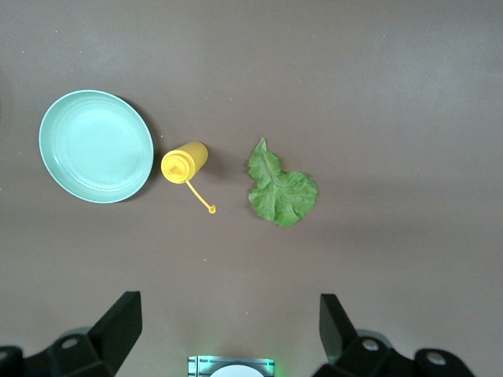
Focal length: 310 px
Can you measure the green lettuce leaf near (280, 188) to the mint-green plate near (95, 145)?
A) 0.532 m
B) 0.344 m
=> B
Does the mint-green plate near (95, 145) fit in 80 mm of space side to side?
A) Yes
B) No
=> B
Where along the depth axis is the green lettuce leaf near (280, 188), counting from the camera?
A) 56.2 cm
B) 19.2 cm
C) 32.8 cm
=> A
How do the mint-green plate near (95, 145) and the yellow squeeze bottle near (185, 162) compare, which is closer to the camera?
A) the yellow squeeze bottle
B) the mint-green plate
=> A
